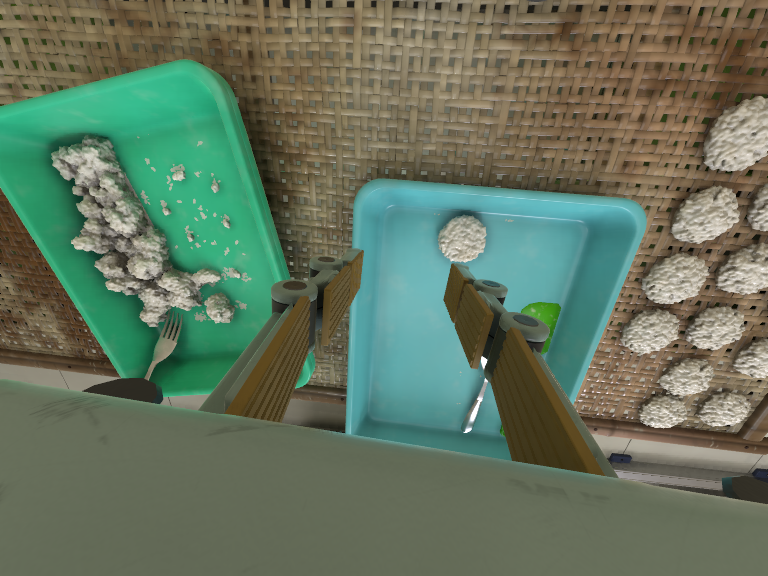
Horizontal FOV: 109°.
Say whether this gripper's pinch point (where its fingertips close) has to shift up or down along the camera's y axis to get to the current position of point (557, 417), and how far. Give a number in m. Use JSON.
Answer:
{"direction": "down", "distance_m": 0.036}

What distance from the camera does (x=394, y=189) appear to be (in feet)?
0.870

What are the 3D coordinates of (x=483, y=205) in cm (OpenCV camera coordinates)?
(10.3, -8.5, 28.2)

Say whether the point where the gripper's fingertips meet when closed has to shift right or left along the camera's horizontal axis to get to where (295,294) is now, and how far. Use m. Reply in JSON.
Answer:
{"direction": "left", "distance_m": 0.054}

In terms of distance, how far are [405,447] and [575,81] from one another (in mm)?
351

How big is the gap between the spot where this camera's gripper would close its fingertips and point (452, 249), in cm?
13.0

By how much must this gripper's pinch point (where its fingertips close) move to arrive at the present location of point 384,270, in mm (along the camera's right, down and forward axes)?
(-14, -19, 134)

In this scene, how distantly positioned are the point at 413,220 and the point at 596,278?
8.13 inches

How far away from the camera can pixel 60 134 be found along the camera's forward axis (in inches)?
11.06

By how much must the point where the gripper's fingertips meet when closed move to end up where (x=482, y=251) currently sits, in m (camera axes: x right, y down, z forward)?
(0.096, -0.039, 0.108)

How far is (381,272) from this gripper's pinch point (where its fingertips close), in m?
0.137

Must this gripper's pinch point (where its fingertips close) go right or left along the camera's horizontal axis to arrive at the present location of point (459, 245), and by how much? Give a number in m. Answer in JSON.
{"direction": "right", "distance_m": 0.069}

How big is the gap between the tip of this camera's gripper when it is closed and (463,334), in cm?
5.9

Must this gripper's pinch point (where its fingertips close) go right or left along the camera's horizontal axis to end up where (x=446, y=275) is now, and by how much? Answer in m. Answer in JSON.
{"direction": "right", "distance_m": 0.061}

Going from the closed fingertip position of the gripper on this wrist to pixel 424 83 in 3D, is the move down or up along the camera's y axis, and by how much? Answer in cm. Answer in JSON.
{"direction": "up", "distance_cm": 19.6}

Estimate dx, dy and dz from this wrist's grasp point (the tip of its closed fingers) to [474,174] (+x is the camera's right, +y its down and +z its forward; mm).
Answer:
(81, -119, 90)

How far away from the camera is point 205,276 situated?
33.8 centimetres

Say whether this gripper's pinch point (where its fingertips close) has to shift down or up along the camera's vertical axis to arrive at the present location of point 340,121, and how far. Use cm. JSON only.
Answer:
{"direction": "up", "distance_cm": 17.0}

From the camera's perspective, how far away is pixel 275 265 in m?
0.277

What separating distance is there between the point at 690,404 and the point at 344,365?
0.481 meters
